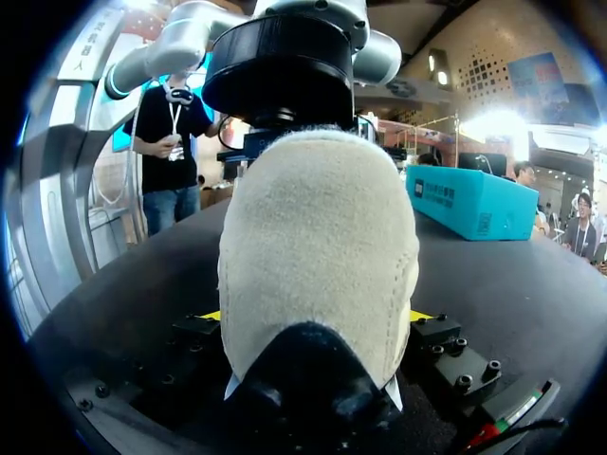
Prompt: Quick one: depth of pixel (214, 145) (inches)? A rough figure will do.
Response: Pixel (214, 145) sits about 135in away.

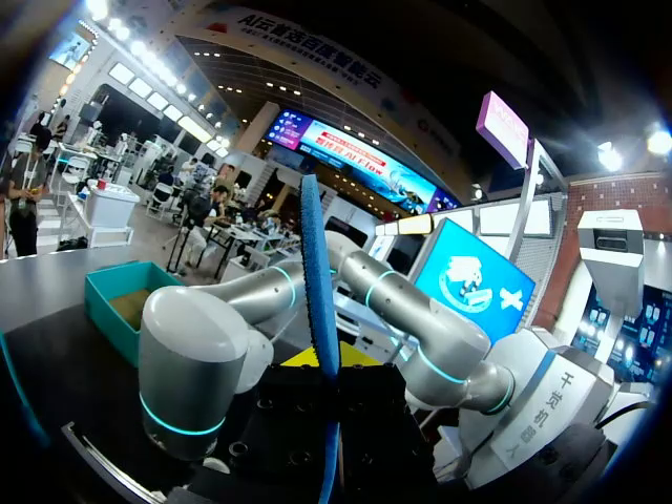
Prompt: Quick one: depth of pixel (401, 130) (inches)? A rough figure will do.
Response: Pixel (401, 130) sits about 194in away.

